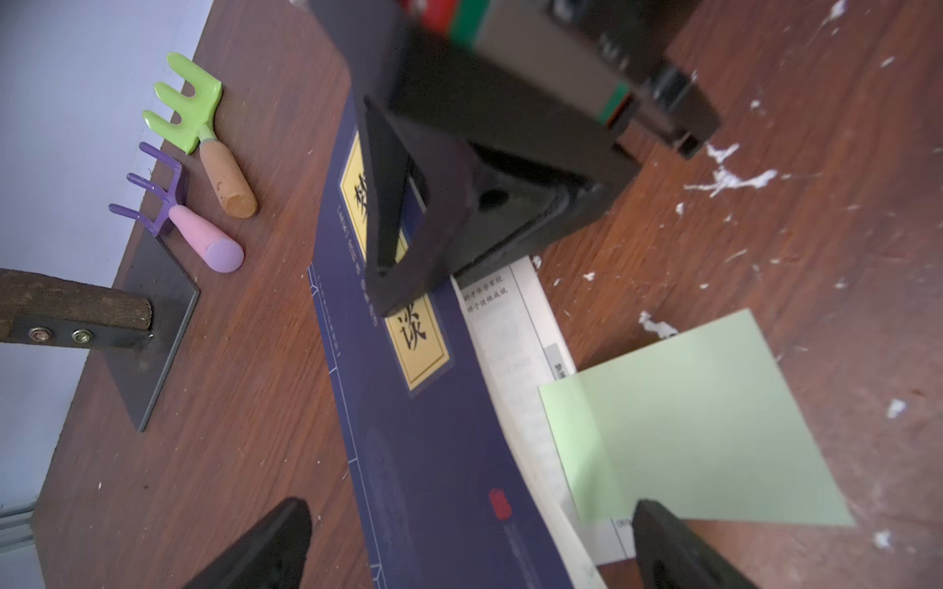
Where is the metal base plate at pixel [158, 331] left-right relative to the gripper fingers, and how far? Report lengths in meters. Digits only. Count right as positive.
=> -0.305
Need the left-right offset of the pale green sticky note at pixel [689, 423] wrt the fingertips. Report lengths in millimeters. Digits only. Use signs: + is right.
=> 78
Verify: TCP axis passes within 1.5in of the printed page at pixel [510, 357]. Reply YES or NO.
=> YES
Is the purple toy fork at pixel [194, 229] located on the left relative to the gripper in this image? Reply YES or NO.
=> YES
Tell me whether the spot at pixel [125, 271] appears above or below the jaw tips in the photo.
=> above
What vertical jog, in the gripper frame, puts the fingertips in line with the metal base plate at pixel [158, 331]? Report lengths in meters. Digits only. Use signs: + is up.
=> -0.073
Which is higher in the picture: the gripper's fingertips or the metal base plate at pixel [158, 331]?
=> the metal base plate at pixel [158, 331]
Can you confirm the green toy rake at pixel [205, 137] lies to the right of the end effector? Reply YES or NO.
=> NO
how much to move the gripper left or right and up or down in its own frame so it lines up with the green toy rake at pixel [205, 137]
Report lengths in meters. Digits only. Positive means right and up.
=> (-0.244, 0.085)
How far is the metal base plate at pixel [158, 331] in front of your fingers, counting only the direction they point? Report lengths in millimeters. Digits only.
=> 217
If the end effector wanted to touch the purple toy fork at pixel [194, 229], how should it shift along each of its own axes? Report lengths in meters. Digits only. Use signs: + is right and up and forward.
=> (-0.222, 0.023, 0.202)
